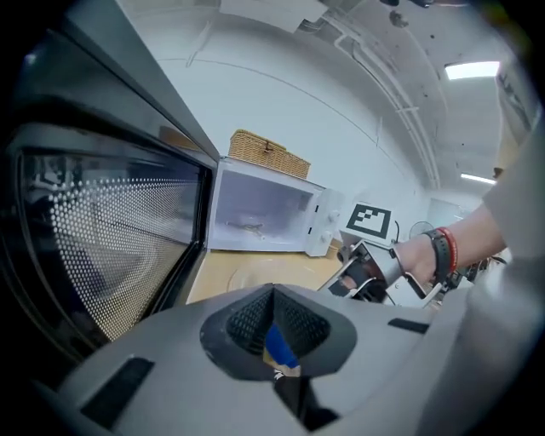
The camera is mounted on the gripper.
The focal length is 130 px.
Could you estimate how far the spot at x=173, y=186 is from the camera?
A: 20.9 centimetres
B: 11.9 centimetres
Answer: B
Camera distance of the spot at x=331, y=105?
A: 67.0 centimetres
B: 118.7 centimetres
C: 37.9 centimetres
D: 21.4 centimetres
Answer: B
The spot at x=226, y=240 is how far from the camera?
A: 8.0 centimetres
B: 16.4 centimetres
C: 68.5 centimetres
D: 33.5 centimetres
Answer: D
